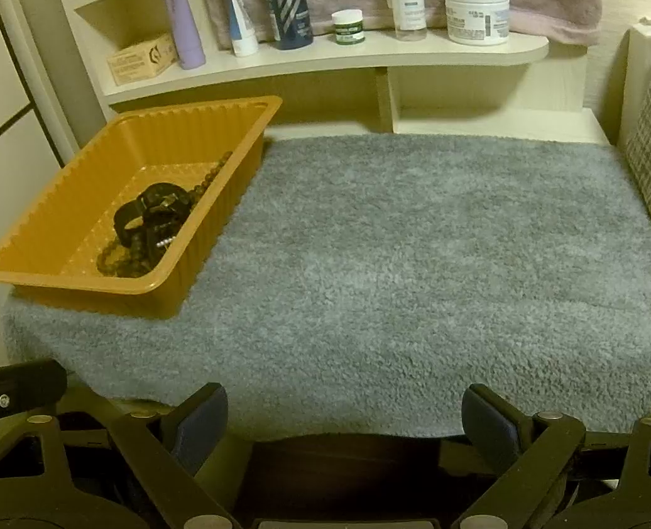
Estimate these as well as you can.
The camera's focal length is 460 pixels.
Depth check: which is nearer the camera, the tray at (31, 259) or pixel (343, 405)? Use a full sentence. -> Of the tray at (31, 259) and pixel (343, 405), the lower depth value goes to pixel (343, 405).
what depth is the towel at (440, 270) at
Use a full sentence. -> Looking through the camera, the towel at (440, 270) is about 32.5 centimeters away.
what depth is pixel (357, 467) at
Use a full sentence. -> From the lens, pixel (357, 467) is about 90.4 centimeters away.
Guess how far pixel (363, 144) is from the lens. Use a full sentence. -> Looking through the camera, pixel (363, 144) is about 46.6 centimeters away.
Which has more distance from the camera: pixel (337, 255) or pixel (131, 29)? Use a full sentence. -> In this photo, of pixel (131, 29) and pixel (337, 255), the more distant one is pixel (131, 29).
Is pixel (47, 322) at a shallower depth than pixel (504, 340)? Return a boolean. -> False
